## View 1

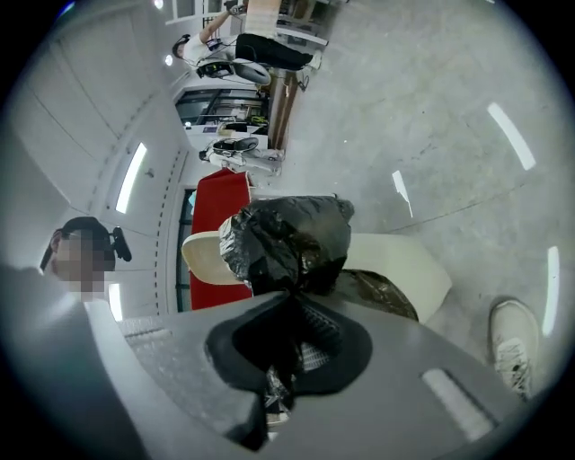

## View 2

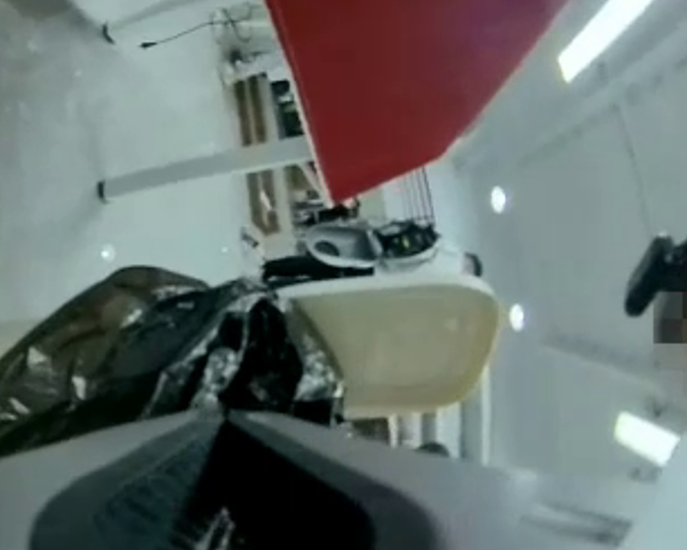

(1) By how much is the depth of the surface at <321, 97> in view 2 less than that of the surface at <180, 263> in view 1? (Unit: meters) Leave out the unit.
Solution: 2.50
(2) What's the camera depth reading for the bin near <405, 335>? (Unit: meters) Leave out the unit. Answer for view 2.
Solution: 0.31
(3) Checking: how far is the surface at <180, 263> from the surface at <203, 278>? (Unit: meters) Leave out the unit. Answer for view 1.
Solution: 3.76
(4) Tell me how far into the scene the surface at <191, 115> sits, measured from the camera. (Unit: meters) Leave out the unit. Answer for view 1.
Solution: 3.83
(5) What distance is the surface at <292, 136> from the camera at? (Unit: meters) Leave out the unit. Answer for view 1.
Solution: 1.90
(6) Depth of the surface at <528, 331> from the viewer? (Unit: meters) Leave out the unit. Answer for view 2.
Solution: 3.73
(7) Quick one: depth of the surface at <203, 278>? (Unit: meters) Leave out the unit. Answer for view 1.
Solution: 0.30
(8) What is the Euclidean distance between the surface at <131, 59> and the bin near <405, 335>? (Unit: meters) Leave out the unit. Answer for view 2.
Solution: 1.16
